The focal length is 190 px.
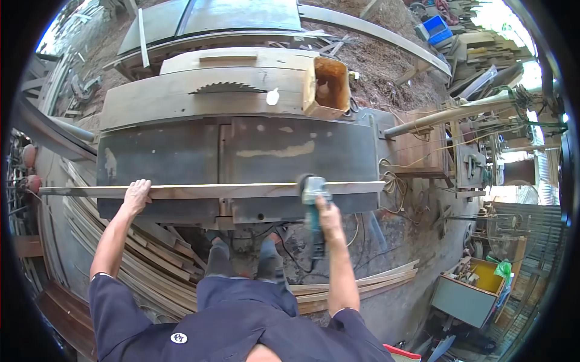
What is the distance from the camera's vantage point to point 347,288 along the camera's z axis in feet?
1.350

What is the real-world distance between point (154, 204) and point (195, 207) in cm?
18.7

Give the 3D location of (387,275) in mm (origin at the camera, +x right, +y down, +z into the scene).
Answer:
(1062, 1061, 1640)

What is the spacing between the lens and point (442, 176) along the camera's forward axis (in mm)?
1347

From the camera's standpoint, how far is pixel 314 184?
1.802 ft

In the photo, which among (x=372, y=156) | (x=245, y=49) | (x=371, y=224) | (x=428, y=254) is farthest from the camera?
(x=428, y=254)

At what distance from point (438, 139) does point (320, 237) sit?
1.545 m

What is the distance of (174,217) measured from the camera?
0.586m

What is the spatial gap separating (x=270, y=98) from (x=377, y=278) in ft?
6.468

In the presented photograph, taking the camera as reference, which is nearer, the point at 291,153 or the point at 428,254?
the point at 291,153

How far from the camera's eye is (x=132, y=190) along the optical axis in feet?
1.395

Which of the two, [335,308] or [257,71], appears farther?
[257,71]

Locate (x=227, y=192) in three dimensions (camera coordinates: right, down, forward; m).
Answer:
(-0.199, 0.040, 0.561)

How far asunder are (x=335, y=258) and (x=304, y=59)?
2.331ft

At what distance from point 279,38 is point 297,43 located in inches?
4.59

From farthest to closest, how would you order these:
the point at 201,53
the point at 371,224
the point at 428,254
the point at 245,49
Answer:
the point at 428,254 → the point at 371,224 → the point at 245,49 → the point at 201,53

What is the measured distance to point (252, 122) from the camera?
616 millimetres

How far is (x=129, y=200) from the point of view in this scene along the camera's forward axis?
392 millimetres

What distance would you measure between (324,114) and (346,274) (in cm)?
46.8

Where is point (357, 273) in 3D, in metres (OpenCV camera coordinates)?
(0.654, 0.916, 1.560)

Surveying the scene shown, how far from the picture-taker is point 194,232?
4.527ft

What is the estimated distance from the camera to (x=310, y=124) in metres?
0.667

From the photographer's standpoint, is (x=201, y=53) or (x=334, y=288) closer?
(x=334, y=288)
